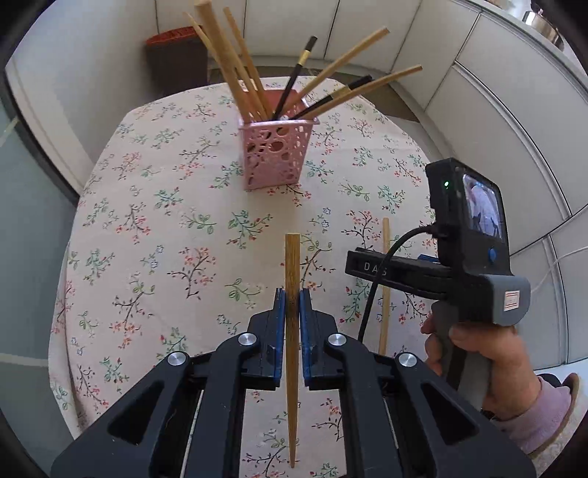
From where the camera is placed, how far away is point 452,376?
4.37 inches

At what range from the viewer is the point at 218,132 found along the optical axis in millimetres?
301

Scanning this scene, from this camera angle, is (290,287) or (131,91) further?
(131,91)

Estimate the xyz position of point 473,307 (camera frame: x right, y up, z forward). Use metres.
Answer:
(0.098, -0.037, 0.091)

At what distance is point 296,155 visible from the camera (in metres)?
0.233

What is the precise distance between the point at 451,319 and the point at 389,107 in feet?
3.631

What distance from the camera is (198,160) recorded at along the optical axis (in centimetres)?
27.7

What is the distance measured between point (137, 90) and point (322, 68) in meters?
0.900

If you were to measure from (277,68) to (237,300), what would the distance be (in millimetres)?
1141

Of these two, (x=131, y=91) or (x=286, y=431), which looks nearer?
(x=286, y=431)

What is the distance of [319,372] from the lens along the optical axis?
0.064 m

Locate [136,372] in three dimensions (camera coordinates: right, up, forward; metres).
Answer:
(-0.162, -0.136, 0.161)

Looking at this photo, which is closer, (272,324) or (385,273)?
(272,324)

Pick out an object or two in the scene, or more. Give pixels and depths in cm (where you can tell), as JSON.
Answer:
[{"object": "tapered bamboo chopstick", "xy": [293, 353], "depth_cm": 11.7}, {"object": "pale lilac sleeve", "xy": [533, 416]}, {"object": "floral cotton tablecloth", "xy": [176, 221], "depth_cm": 23.7}, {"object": "pink plastic holder", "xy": [274, 154], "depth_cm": 22.4}]

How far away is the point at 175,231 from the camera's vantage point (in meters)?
0.232

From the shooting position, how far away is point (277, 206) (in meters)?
0.264

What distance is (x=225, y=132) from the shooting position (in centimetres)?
30.3

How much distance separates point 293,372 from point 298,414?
0.109 m
